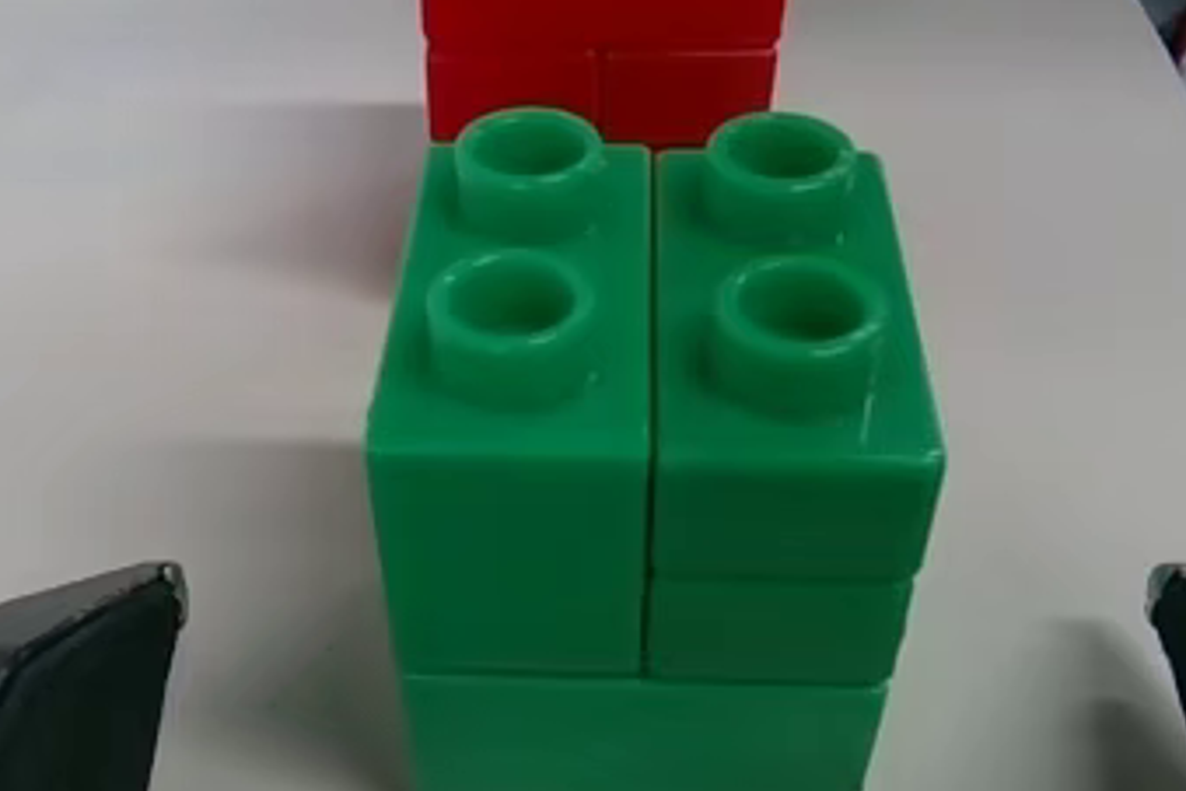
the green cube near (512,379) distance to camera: 7.6 cm
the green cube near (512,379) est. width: 1.5 cm
